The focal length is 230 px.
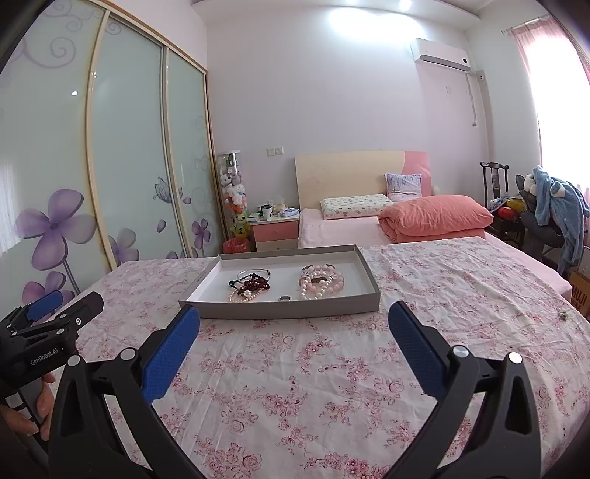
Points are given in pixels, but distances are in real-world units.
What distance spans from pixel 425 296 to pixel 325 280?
18.7 centimetres

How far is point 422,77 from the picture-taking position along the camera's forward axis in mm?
1854

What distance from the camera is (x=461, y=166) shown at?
2157 mm

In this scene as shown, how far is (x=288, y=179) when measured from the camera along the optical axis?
2.355 m

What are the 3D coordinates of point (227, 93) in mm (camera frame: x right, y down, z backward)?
(-747, -1614, -2074)

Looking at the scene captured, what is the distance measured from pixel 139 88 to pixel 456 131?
3214mm

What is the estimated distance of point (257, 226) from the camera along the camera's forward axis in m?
2.161

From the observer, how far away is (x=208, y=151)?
7.151ft

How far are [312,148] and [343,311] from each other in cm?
219.5

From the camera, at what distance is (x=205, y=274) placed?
0.452 metres

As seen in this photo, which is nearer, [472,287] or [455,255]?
[472,287]

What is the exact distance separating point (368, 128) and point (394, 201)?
863mm

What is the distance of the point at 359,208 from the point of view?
6.194ft

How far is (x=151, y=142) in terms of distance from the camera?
4.184 ft

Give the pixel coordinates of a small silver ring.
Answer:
(285,297)

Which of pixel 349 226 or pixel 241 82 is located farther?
pixel 241 82

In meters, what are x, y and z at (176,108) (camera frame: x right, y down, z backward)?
(-1.009, -1.122, -1.520)

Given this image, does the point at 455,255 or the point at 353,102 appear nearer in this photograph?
the point at 455,255
